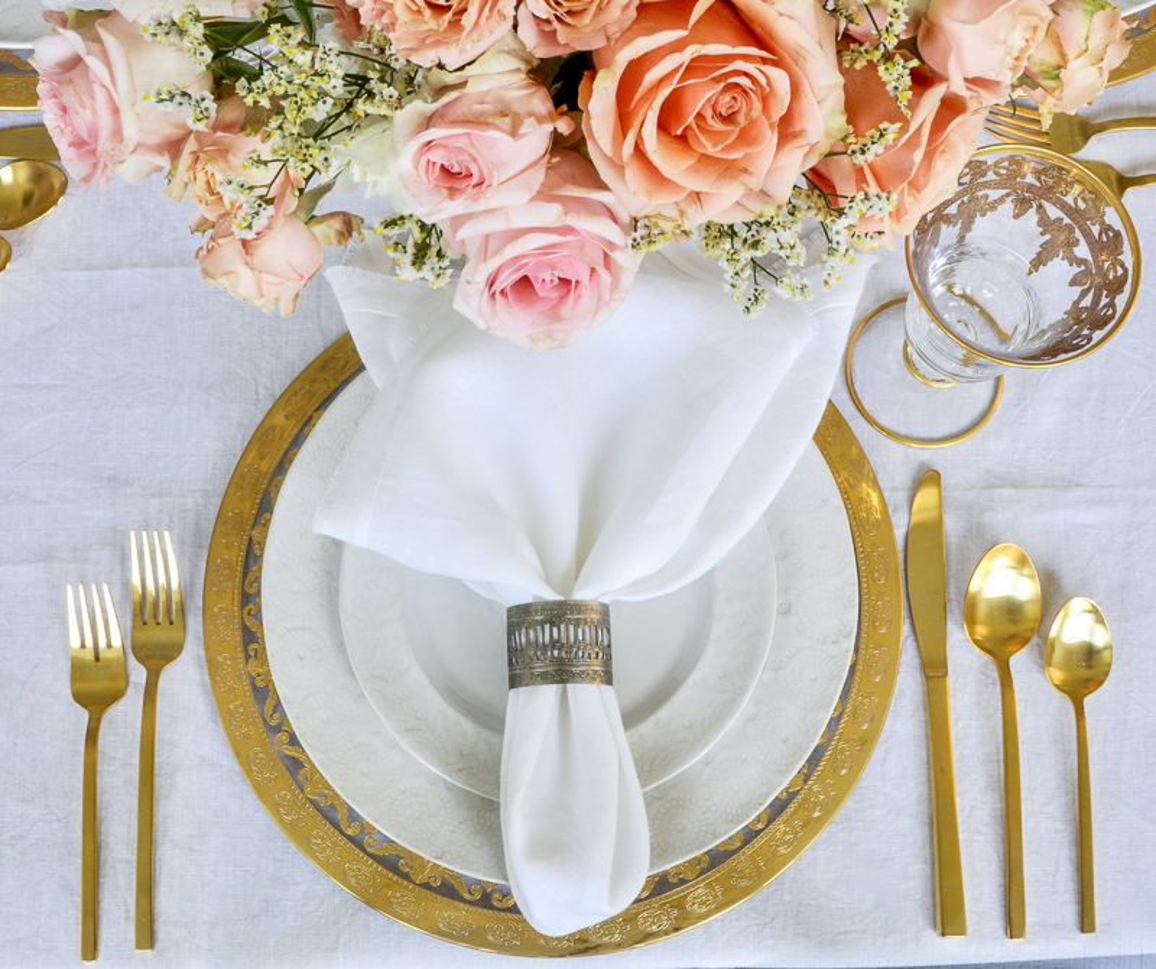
the white linen napkin observed depth - 0.551 m
distance from camera to the gold teaspoon seen at [1002, 641] - 0.630 m
measured depth of the gold salad fork seen at [155, 658] - 0.613 m
far object the gold knife seen at [938, 687] vs pixel [604, 272] - the gold knife seen at [938, 687]
the white dinner plate seen at [474, 817] camera distance - 0.587 m
spatial distance the gold knife seen at [938, 687] to the gold rimmed charger plate seen at [458, 891] - 0.248 m
